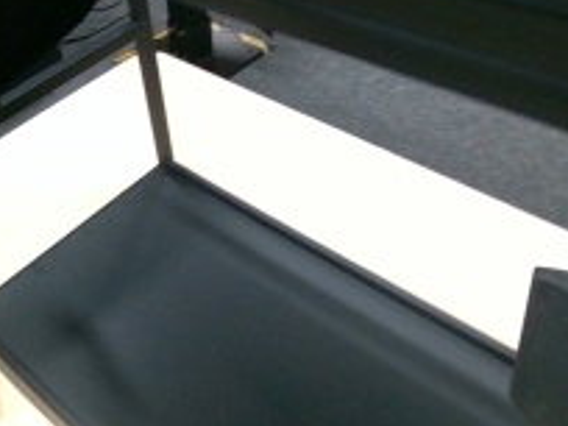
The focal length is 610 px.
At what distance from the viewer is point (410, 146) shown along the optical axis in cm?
148.0

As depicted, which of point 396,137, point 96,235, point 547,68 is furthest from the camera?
point 396,137

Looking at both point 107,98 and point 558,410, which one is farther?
point 107,98

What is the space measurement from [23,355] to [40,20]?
4.220 feet

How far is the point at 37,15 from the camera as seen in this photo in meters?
1.421

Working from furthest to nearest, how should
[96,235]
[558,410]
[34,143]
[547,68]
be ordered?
[34,143], [96,235], [547,68], [558,410]

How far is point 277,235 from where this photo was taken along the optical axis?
445 mm

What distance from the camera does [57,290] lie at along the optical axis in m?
0.405

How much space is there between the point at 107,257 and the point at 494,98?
10.91 inches

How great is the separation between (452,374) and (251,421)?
121 millimetres

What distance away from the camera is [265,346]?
380 mm

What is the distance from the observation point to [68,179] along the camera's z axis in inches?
19.59

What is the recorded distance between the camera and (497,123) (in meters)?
1.532

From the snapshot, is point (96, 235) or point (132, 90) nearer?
point (96, 235)

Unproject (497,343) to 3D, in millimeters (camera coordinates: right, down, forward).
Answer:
(123, 78, 380)

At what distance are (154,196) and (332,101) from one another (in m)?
1.182

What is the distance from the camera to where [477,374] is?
0.372 metres

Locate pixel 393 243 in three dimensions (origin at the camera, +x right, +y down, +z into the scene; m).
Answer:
(0.075, 0.022, 0.445)

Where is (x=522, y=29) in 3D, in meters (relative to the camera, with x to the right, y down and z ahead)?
(0.085, -0.067, 0.244)

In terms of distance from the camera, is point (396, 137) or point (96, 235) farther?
point (396, 137)

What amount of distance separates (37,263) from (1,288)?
32 millimetres

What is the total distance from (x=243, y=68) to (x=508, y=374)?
1439 mm

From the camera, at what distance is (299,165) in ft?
1.642
